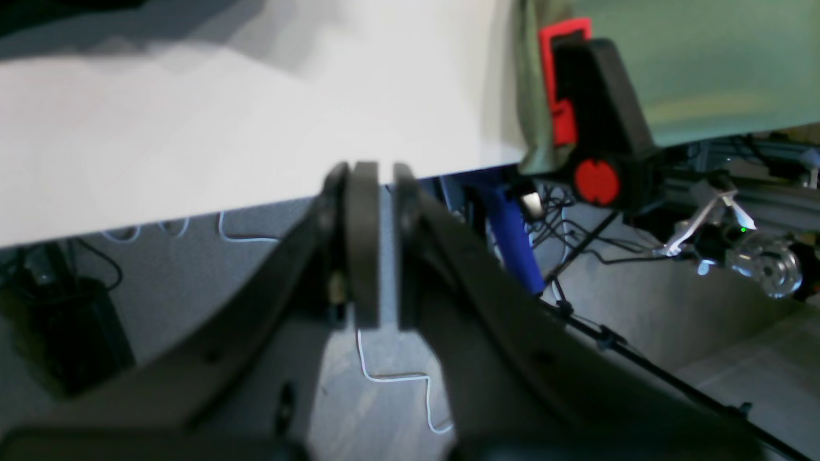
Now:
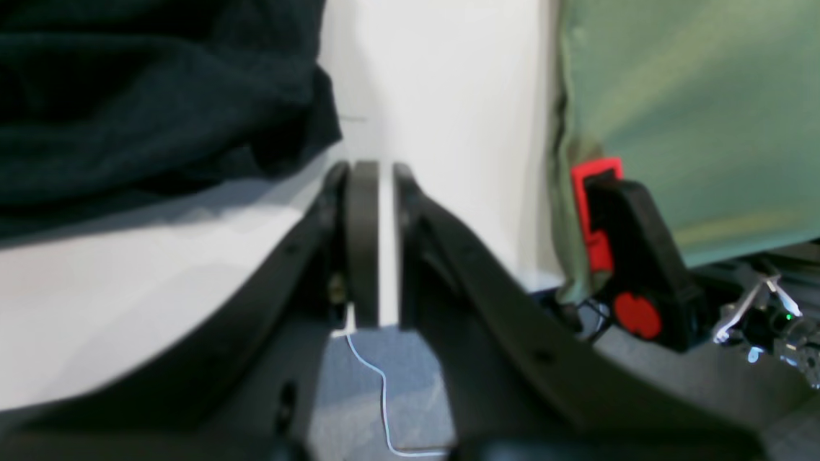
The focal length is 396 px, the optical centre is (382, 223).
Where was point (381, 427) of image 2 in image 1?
[357, 357]
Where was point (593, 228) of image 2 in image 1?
[559, 96]
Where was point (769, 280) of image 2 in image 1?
[725, 195]
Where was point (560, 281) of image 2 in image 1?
[523, 153]
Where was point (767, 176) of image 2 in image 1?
[737, 60]
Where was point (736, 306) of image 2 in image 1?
[690, 221]
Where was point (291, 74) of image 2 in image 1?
out of view
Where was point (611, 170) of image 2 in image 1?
[580, 31]
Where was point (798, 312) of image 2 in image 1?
[753, 226]
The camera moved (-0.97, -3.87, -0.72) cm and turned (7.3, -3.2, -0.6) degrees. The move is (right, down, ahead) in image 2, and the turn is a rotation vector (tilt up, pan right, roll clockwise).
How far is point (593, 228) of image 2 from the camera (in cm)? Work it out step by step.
In image 1: (559, 96)
Lens distortion: small
Without the rotation = (559, 96) rotated by (-7.3, 3.2, 0.6) degrees = (581, 149)
Parallax in y = 149 - 228 = -79 px
Pixels from centre = 149 - 223 = -74 px
Depth = (focal length * move down - pixels from centre * move ahead) / parallax = (396 * (-3.87) - (-74) * (-0.72)) / (-79) = (-1532.52 - 53.28) / (-79) = -1585.8 / (-79) = 20.1 cm
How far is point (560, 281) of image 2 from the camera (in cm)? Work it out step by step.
In image 1: (523, 153)
Lens distortion: small
Without the rotation = (523, 153) rotated by (-7.3, 3.2, 0.6) degrees = (547, 205)
Parallax in y = 205 - 281 = -76 px
Pixels from centre = 205 - 223 = -18 px
Depth = (focal length * move down - pixels from centre * move ahead) / parallax = (396 * (-3.87) - (-18) * (-0.72)) / (-76) = (-1532.52 - 12.96) / (-76) = -1545.48 / (-76) = 20.3 cm
